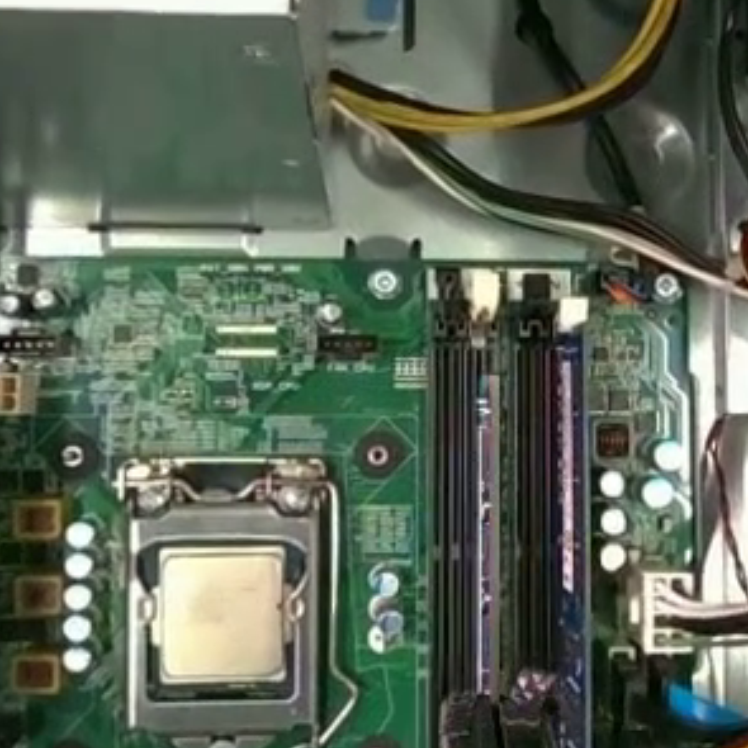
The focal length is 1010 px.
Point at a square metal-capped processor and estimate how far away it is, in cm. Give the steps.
Pixel: (221, 594)
Edge pixels: (219, 546), (219, 683)
Size in pixels = 683 - 546 = 137 px
Actual size ≈ 3.3 cm
Depth = focal length · actual size / size in pixels = 1010 · 3.3 / 137 = 24.3 cm
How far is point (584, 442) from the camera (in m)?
0.241
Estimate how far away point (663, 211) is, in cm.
27.0
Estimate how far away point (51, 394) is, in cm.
24.7
